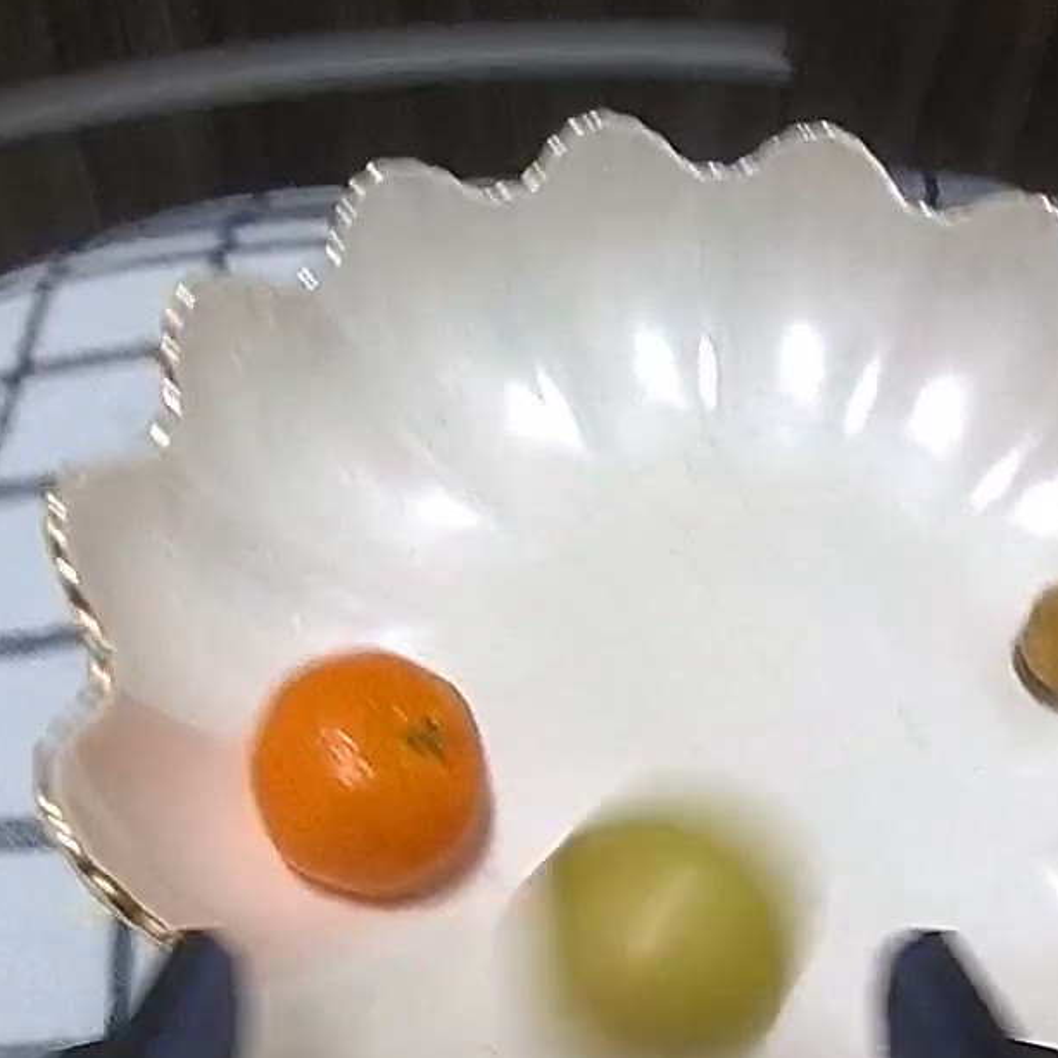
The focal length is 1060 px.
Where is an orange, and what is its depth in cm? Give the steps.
Pixel: (366, 760)
Edge pixels: (369, 651), (369, 900)
Size in the image = 900 - 651 = 249 px
Real size ~ 4.6 cm
Distance = focal length * real size / size in the image = 1060 * 4.6 / 249 = 19.6 cm
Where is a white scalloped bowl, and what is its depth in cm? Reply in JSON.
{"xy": [722, 472], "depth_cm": 27.8}
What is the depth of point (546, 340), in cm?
27.2
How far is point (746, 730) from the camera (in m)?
0.236
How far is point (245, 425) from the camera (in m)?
0.227
